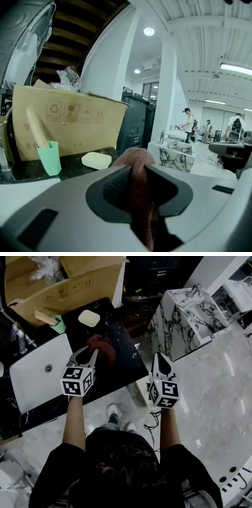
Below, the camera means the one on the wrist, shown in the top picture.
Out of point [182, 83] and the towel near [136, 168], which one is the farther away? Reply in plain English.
I'd go with point [182, 83].

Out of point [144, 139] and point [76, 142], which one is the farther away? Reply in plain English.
I'd go with point [144, 139].

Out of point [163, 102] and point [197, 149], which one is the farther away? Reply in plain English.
I'd go with point [197, 149].

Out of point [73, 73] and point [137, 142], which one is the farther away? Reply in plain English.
I'd go with point [137, 142].

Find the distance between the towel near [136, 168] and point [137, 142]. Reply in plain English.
The distance is about 1.071 m.

